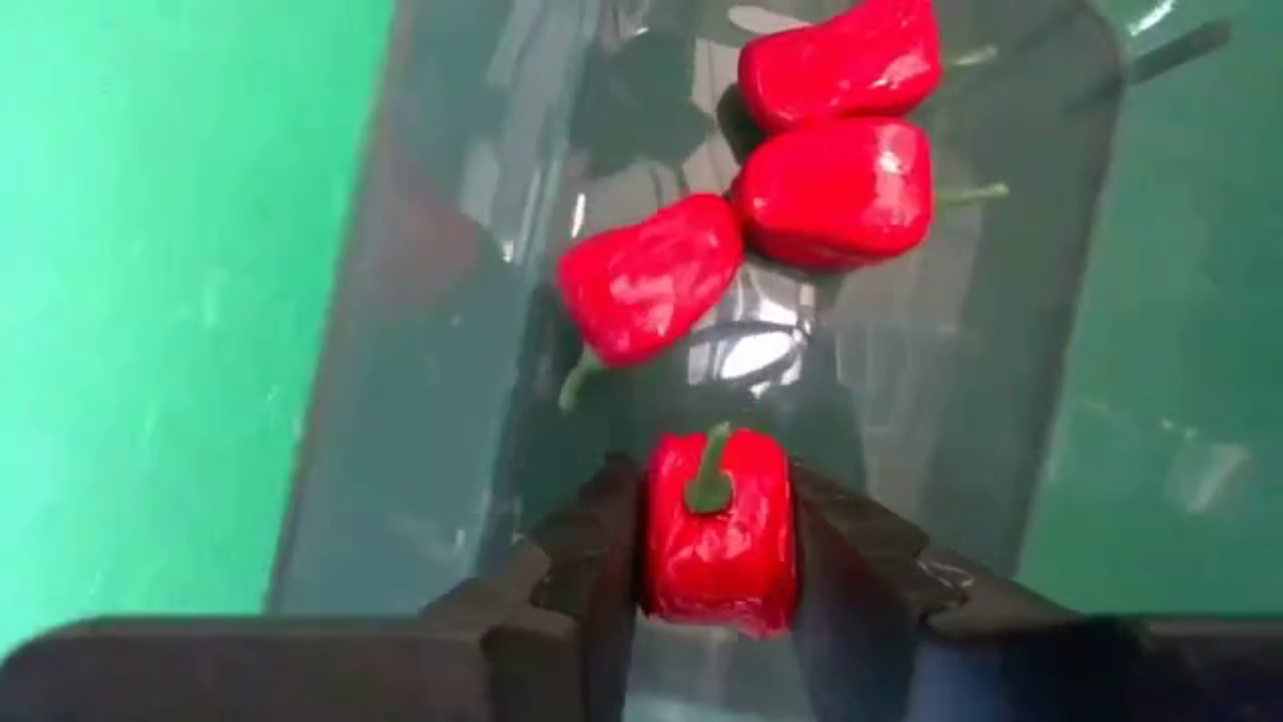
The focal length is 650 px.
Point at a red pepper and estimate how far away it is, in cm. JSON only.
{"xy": [716, 526], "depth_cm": 8.8}
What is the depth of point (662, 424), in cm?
14.4
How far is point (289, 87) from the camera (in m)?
0.138
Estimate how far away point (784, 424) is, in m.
0.145
